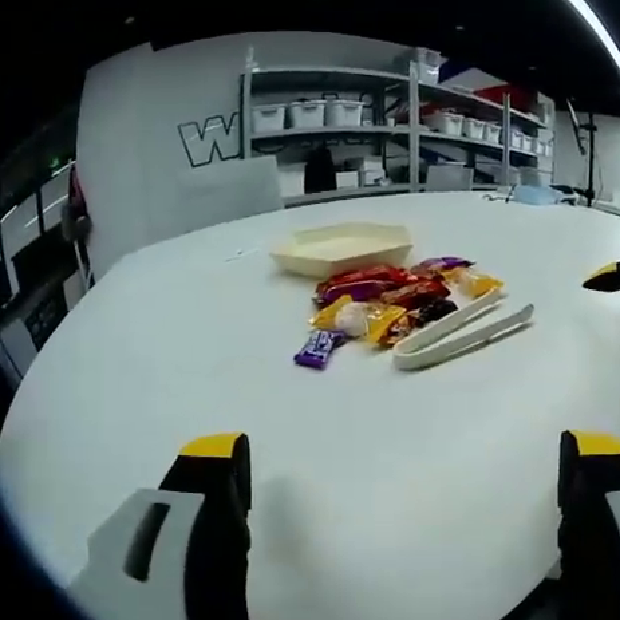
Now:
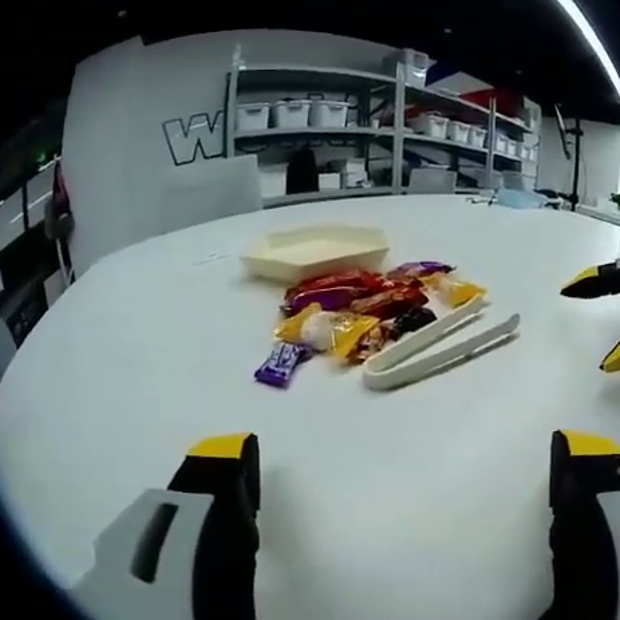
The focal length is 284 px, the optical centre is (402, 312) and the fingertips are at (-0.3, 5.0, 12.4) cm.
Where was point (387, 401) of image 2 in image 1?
[415, 380]
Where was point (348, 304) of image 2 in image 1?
[378, 296]
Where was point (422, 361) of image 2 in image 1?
[446, 345]
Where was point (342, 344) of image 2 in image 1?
[374, 331]
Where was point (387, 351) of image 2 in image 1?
[414, 336]
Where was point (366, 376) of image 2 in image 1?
[396, 358]
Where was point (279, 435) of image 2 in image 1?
[312, 418]
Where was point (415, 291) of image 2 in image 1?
[438, 284]
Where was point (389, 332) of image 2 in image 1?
[415, 321]
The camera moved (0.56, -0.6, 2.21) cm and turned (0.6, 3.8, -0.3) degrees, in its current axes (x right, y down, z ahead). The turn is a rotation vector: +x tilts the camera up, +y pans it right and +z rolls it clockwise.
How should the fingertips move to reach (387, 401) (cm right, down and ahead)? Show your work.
In image 1: (415, 380)
Lens distortion: too large to triangulate
Depth by eye ≈ 16.7 cm
Right of the camera ≈ -0.9 cm
Down from the camera ≈ 5.4 cm
From the fingertips = (right, down, depth) - fingertips = (-0.9, 5.4, 16.7) - (-0.3, 5.0, 12.4) = (-0.6, 0.4, 4.3) cm
Between the fingers? no
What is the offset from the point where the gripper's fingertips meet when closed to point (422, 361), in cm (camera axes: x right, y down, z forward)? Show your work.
In image 1: (446, 345)
Lens distortion: small
With the camera's turn undone = (446, 345) rotated by (-0.6, -3.8, 0.3) degrees = (427, 348)
Parallax in y = 348 - 361 = -13 px
Pixels from centre = 348 - 312 = 36 px
Depth = (focal length × move down - pixels from centre × move ahead) / parallax = (284 × (-0.6) - 36 × 2.21) / (-13) = (-170.4 - 79.56) / (-13) = -249.96 / (-13) = 19.2 cm
Right of the camera = (x - centre x) × depth / focal length = (422 - 402) × 19.2 / 284 = 1.4 cm
Down from the camera = (y - centre y) × depth / focal length = (361 - 312) × 19.2 / 284 = 3.3 cm
From the fingertips = (right, down, depth) - fingertips = (1.4, 3.3, 19.2) - (-0.3, 5.0, 12.4) = (1.7, -1.7, 6.8) cm
Between the fingers? no
